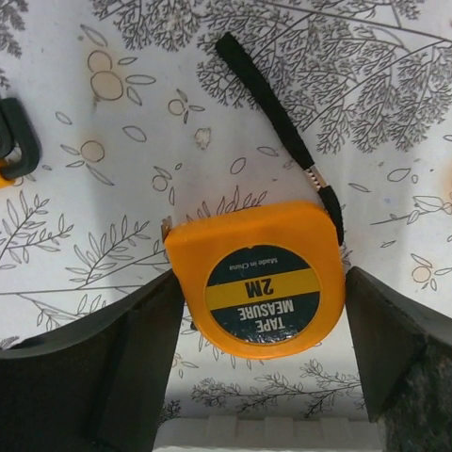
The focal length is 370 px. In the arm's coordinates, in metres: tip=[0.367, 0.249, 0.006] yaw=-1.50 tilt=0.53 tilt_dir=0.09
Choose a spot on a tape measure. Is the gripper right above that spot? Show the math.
Tape measure: at (259, 272)
Spot straight below the gripper: (264, 276)
Gap right in the picture ≈ -0.001 m
Gap up in the picture ≈ 0.010 m
Picture right, in the arm's axes = (cos(yaw), sin(yaw)) = (cos(-1.50), sin(-1.50)) = (0.071, -0.997)
Picture up, in the arm's axes = (-sin(yaw), cos(yaw)) = (0.997, 0.071)
Move = gap right × picture right + gap up × picture up = -0.001 × (0.071, -0.997) + 0.010 × (0.997, 0.071) = (0.010, 0.002) m
Target = tip + move = (0.367, 0.249) + (0.010, 0.002) = (0.377, 0.251) m
Length of the move = √(0.010² + 0.002²) = 0.010 m
Lined up (within 0.02 m)? 0.010 < 0.02, so yes
